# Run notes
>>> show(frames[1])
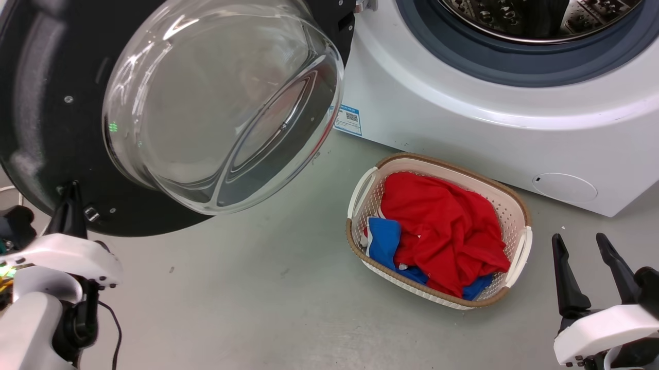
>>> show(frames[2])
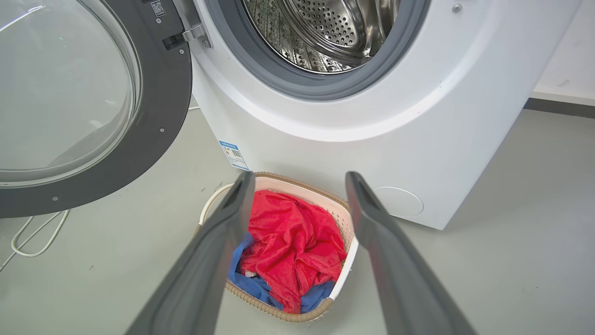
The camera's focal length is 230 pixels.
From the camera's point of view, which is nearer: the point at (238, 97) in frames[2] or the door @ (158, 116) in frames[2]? The door @ (158, 116) in frames[2]
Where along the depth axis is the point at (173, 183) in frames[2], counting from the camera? 79.8 centimetres
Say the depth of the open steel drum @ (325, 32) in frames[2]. 69.4 centimetres
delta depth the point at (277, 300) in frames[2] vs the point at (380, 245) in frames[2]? 34.6 centimetres
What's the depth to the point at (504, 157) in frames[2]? 65.4 centimetres
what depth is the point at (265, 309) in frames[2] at 34.6 centimetres
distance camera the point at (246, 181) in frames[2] 10.1 centimetres
